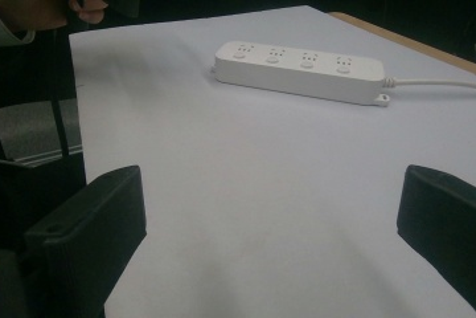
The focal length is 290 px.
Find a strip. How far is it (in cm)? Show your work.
Pixel: (300, 69)
Edges: (214, 59), (382, 83)
Size in pixels = sqrt((382 - 214)^2 + (83 - 59)^2) = 170 px
Real size: about 19.4 cm
Depth = focal length * real size / size in pixels = 290 * 19.4 / 170 = 33.1 cm
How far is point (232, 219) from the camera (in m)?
0.204
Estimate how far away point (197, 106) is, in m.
0.319
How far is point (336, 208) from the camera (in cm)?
21.5
